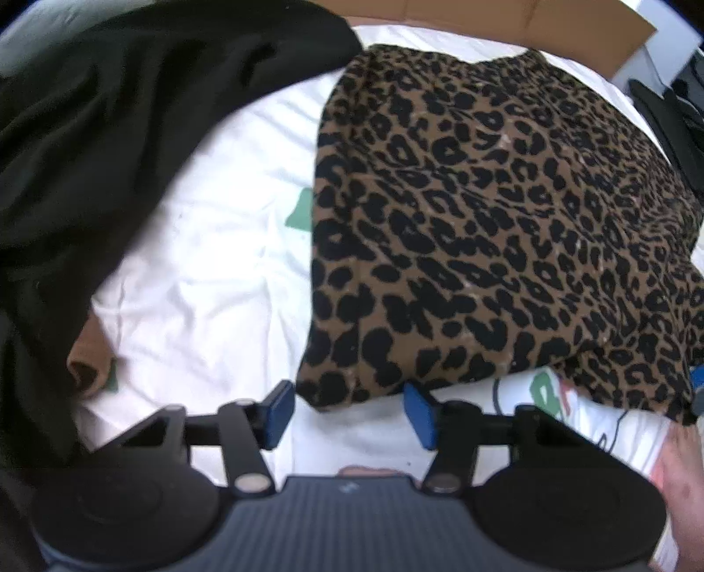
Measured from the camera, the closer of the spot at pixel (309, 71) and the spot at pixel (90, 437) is the spot at pixel (90, 437).
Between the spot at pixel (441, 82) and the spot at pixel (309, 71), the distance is 122mm.
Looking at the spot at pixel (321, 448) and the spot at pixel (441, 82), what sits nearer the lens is the spot at pixel (321, 448).
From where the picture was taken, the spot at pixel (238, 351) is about 180mm away.
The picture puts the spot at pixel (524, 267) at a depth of 192mm.
